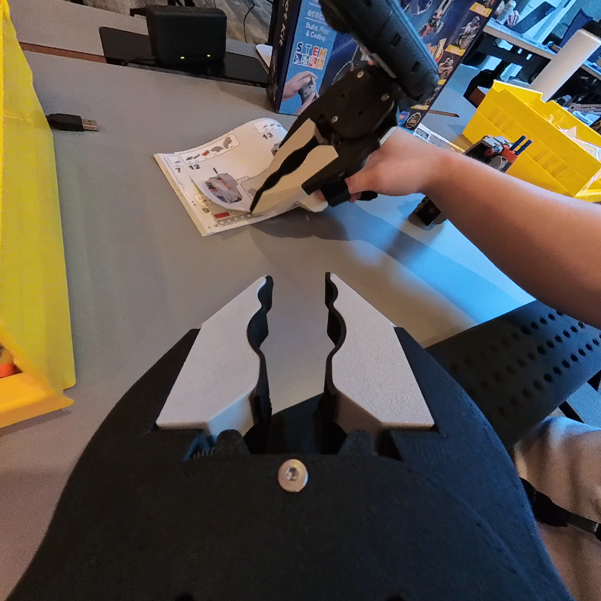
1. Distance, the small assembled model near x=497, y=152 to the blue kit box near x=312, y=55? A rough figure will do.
28 cm.
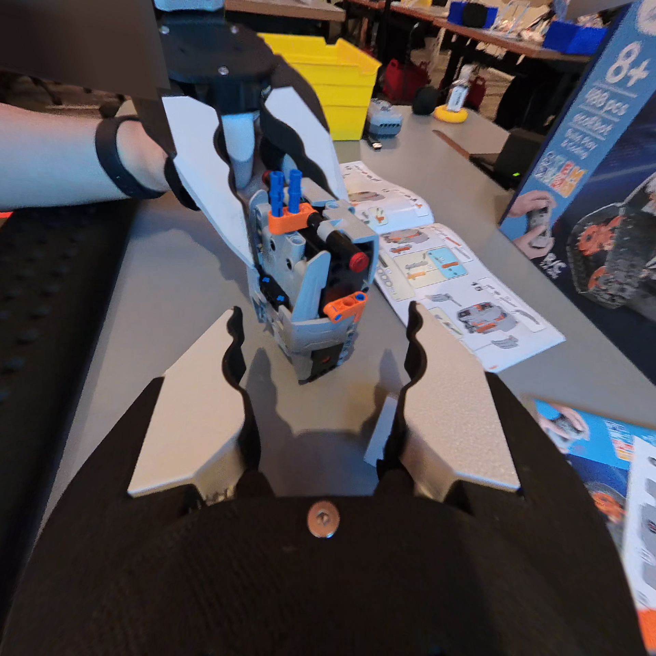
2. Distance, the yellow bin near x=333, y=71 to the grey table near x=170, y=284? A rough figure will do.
39 cm.
